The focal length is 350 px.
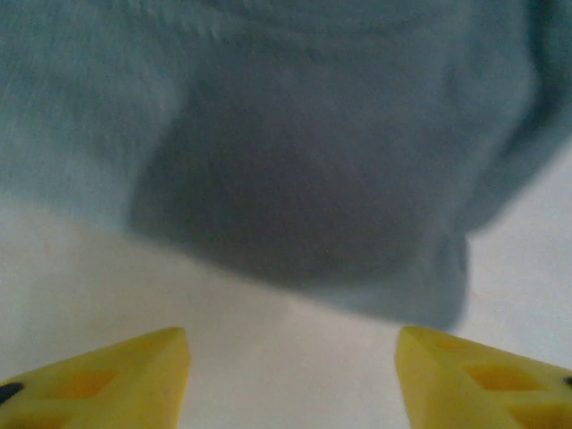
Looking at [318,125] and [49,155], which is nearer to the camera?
[49,155]

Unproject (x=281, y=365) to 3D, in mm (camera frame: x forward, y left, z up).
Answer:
(120, 2, -52)

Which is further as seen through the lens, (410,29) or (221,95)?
(410,29)

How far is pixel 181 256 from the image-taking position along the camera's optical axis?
0.347ft

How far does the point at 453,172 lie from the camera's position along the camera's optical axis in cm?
14.8

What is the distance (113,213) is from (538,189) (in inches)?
7.53

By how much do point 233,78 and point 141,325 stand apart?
0.080 m

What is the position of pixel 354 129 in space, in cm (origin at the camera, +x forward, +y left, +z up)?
(12.9, -2.5, 3.1)

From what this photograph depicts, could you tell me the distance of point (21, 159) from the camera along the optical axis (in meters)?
0.089

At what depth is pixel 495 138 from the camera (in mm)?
159

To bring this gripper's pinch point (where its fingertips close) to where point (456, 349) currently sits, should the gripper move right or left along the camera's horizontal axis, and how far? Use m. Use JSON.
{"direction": "right", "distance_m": 0.035}

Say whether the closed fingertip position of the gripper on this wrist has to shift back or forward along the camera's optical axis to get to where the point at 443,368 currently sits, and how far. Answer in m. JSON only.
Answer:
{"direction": "back", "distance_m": 0.026}

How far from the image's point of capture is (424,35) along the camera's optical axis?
14.1 cm

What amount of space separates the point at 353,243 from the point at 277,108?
55 mm

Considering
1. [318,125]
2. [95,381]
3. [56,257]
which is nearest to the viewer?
[95,381]

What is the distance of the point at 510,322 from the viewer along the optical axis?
169mm

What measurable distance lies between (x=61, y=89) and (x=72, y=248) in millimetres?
42

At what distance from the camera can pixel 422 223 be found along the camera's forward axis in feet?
0.468

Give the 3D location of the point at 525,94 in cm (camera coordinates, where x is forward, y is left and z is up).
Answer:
(16.7, -11.5, 5.7)

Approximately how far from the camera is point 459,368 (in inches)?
2.67

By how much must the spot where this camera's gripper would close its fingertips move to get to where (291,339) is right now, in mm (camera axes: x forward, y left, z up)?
(28, 0, -9)

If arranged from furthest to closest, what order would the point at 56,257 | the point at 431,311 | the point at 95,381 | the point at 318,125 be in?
the point at 431,311, the point at 318,125, the point at 56,257, the point at 95,381

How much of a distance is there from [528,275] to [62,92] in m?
0.208

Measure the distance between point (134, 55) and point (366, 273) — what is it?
10.6 centimetres

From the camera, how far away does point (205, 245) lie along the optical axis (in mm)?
109

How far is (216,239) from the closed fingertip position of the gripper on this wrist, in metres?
0.039
